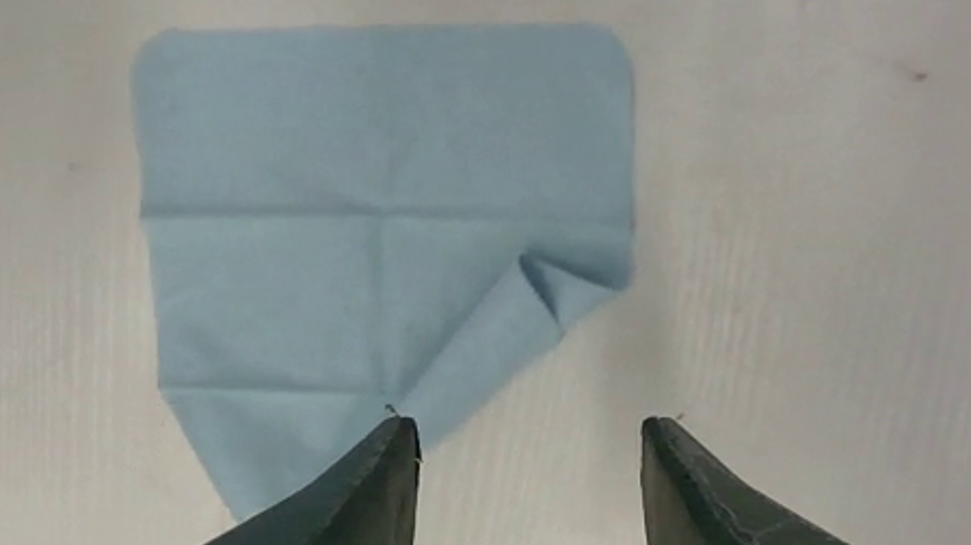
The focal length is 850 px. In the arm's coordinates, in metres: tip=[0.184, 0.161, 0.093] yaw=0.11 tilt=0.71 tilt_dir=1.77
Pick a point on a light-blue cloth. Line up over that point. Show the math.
Light-blue cloth: at (390, 210)
Where the gripper would land: (556, 342)
Error right in the picture ≈ -0.045 m
Error up in the picture ≈ 0.036 m
Picture right, in the arm's axes = (cos(yaw), sin(yaw)) = (cos(0.11), sin(0.11)) = (0.994, 0.110)
Picture up, in the arm's axes = (-sin(yaw), cos(yaw)) = (-0.110, 0.994)
Move = error right * picture right + error up * picture up = -0.045 * (0.994, 0.110) + 0.036 * (-0.110, 0.994) = (-0.049, 0.031) m
Goal = tip + move = (0.184, 0.161) + (-0.049, 0.031) = (0.135, 0.192) m
Distance to move = sqrt((-0.049)^2 + 0.031^2) = 0.058 m
Lined up before moving (within 0.02 m)? 0.058 >= 0.02, so no
